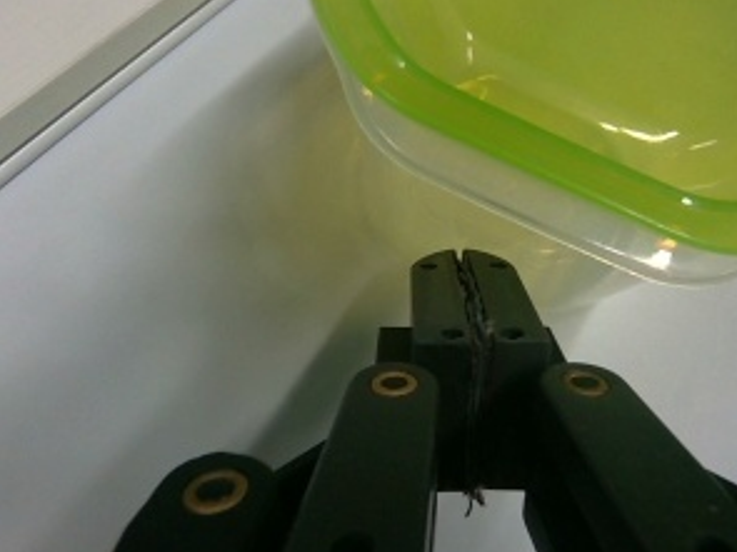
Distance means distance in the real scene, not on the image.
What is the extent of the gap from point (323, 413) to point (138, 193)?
6.6 cm

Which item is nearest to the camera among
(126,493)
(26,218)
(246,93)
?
(126,493)

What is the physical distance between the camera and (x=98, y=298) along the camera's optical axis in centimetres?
11.6

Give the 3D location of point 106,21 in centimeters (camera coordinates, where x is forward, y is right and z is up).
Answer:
(13.4, -6.2, 6.1)

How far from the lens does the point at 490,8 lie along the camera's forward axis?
168 mm

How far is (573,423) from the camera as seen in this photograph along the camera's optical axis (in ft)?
0.21

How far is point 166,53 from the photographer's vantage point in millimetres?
148

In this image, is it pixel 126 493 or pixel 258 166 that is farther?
pixel 258 166

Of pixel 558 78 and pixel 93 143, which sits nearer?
pixel 93 143

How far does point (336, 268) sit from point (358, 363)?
0.02m

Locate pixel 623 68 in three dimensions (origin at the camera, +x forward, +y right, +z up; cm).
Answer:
(16.6, 8.1, 6.6)

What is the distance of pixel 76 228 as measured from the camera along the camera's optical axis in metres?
0.12

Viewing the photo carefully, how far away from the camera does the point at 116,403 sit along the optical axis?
10.7 centimetres

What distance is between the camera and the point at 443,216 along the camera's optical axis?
12.6 centimetres

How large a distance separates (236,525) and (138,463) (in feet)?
0.19

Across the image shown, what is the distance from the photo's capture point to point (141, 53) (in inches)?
5.57

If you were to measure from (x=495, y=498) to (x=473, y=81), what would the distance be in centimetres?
11.3

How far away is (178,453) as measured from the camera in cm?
10.4

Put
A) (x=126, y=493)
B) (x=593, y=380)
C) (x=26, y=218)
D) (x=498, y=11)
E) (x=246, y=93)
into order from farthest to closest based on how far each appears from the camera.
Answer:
(x=498, y=11) → (x=246, y=93) → (x=26, y=218) → (x=126, y=493) → (x=593, y=380)

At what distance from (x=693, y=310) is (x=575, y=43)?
9.2cm

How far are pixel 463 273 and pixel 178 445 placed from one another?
6.3 cm

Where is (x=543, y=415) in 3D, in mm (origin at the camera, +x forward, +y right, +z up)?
(70, 23, -19)

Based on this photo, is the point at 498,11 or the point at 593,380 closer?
the point at 593,380
